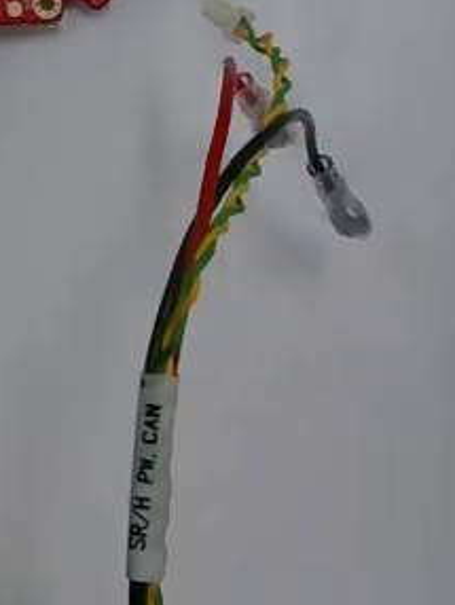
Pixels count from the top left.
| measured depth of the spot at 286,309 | 19.9cm. |
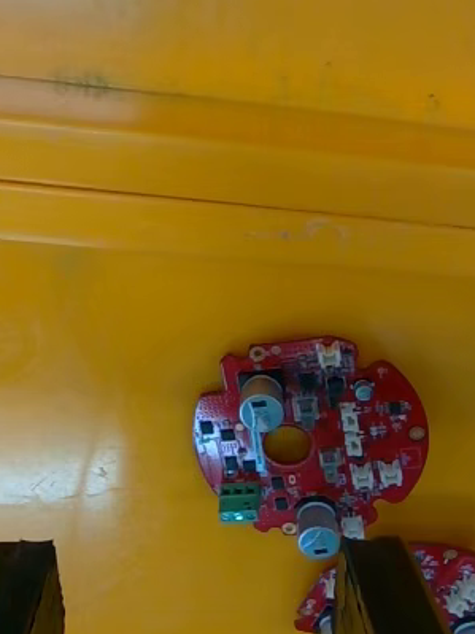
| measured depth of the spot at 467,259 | 16.9cm. |
